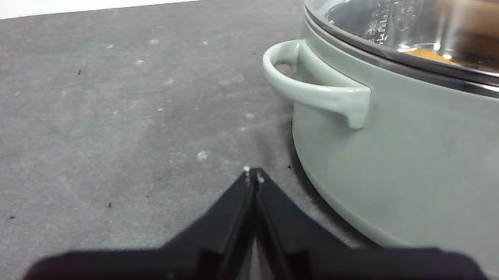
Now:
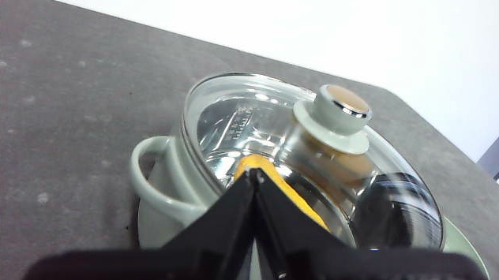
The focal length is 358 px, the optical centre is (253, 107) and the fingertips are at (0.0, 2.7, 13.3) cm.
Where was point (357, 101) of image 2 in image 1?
out of view
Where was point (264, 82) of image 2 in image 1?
out of view
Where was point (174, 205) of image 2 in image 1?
[328, 92]
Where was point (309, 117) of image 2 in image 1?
out of view
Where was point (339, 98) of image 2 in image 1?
out of view
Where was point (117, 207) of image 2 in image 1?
[273, 150]
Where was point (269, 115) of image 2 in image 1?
[413, 7]
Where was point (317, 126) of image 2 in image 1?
out of view
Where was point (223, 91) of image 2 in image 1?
out of view
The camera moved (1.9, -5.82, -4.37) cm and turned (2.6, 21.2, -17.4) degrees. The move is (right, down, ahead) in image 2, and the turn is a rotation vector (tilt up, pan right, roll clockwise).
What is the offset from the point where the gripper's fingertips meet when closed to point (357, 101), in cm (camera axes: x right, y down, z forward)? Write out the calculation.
In image 1: out of view, so can't triangulate
Estimated depth ≈ 29.0 cm
Right of the camera = (x - centre x) × depth / focal length = (357 - 253) × 29.0 / 358 = 8.4 cm
Down from the camera = (y - centre y) × depth / focal length = (101 - 107) × 29.0 / 358 = -0.5 cm
From the fingertips = (right, down, depth) - fingertips = (8.4, -0.5, 29.0) - (0.0, 2.7, 13.3) = (8.4, -3.2, 15.7) cm
Between the fingers? no
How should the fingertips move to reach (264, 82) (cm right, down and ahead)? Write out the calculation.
In image 1: out of view, so can't triangulate
Estimated depth ≈ 38.0 cm
Right of the camera = (x - centre x) × depth / focal length = (264 - 253) × 38.0 / 358 = 1.2 cm
Down from the camera = (y - centre y) × depth / focal length = (82 - 107) × 38.0 / 358 = -2.7 cm
From the fingertips = (right, down, depth) - fingertips = (1.2, -2.7, 38.0) - (0.0, 2.7, 13.3) = (1.2, -5.4, 24.7) cm
Between the fingers? no
